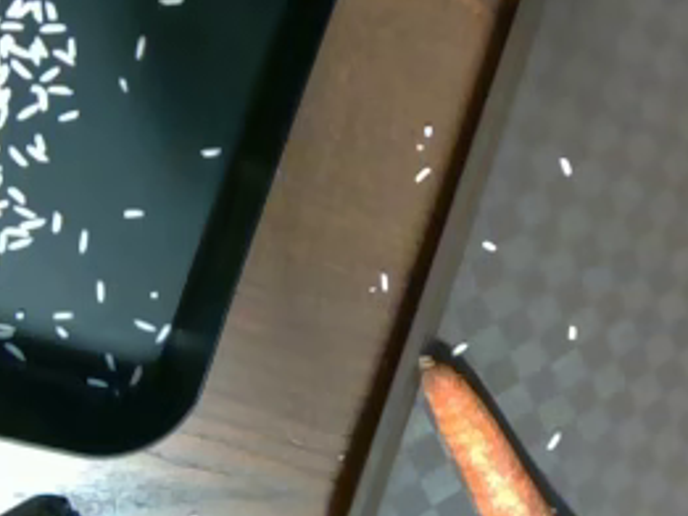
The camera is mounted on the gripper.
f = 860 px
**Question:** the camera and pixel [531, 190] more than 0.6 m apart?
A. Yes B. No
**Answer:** B. No

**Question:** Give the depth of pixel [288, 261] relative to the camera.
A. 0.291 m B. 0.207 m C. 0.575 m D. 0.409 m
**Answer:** A. 0.291 m

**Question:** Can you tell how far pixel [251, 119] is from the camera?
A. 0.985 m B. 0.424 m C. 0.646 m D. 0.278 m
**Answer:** D. 0.278 m

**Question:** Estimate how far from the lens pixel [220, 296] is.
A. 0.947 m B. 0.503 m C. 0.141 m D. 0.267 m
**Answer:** D. 0.267 m

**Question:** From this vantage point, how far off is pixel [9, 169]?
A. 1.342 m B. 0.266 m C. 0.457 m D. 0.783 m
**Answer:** B. 0.266 m

